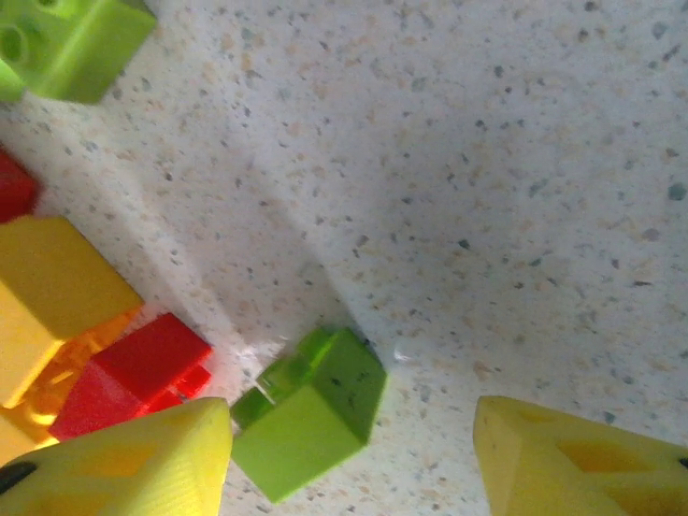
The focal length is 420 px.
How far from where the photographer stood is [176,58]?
11.2 centimetres

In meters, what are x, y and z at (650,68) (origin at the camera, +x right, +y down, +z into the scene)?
(0.064, -0.041, 0.088)

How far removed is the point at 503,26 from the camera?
92mm

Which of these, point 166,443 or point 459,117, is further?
point 459,117

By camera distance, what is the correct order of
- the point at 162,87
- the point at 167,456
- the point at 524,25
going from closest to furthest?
the point at 167,456 → the point at 524,25 → the point at 162,87

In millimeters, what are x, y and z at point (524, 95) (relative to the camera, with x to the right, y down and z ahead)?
(40, -38, 94)

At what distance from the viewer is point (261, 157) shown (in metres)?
0.113

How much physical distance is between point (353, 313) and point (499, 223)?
1.77 inches

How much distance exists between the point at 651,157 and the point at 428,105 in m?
0.050

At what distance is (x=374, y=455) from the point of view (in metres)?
0.126

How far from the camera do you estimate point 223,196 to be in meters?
0.118

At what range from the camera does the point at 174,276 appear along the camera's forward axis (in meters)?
0.128

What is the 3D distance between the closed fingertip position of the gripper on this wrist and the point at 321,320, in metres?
0.033

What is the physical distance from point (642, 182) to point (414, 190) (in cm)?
5.1

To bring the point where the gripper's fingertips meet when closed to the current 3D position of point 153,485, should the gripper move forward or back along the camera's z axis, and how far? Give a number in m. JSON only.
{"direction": "back", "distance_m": 0.034}

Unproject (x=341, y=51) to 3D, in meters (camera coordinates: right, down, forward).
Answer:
(-0.001, -0.051, 0.101)

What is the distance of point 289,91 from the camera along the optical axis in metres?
0.107

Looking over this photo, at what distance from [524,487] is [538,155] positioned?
69mm

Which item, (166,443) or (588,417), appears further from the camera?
(588,417)

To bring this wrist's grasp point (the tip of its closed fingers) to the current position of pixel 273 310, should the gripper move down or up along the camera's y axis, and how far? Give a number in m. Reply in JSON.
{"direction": "up", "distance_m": 0.021}

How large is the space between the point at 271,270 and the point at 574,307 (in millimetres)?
80

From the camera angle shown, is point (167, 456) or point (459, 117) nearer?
point (167, 456)

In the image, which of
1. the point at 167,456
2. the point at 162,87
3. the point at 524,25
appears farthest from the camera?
the point at 162,87

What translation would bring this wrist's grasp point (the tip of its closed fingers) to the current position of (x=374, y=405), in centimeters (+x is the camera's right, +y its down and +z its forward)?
(0.6, 0.1, 1.2)

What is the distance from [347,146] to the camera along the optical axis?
10.7 cm

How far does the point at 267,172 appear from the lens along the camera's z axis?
4.46 inches

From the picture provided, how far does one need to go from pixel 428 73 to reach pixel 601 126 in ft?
0.132
